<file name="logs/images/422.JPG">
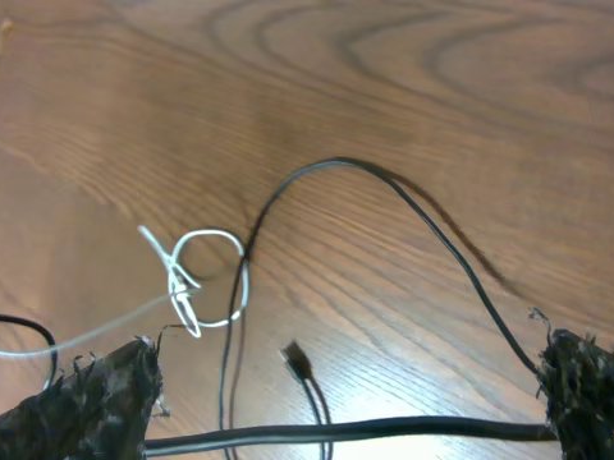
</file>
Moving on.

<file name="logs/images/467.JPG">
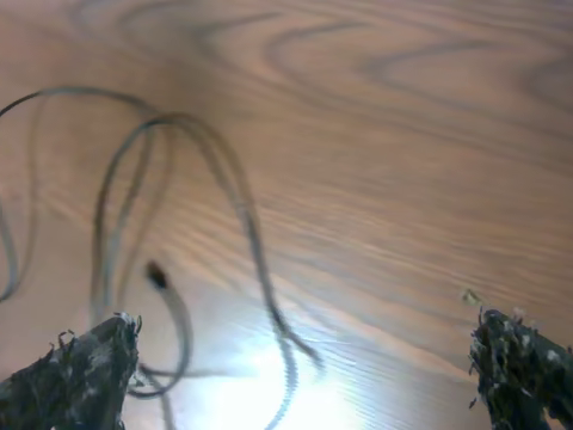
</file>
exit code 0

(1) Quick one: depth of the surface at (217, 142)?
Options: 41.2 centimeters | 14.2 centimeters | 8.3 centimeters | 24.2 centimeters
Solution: 41.2 centimeters
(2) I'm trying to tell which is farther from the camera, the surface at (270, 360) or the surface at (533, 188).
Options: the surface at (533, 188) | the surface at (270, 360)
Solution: the surface at (270, 360)
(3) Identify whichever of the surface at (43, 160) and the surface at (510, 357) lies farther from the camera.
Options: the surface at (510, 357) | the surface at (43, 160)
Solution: the surface at (43, 160)
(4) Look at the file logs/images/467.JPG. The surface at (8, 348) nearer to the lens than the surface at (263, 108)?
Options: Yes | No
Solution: No
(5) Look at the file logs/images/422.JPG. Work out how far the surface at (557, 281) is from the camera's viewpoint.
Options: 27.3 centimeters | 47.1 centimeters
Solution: 27.3 centimeters
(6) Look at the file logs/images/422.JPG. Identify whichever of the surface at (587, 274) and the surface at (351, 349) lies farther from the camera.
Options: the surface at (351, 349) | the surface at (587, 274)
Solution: the surface at (351, 349)
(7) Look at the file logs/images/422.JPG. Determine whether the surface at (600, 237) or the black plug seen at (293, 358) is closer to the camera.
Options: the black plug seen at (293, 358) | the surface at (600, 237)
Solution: the surface at (600, 237)
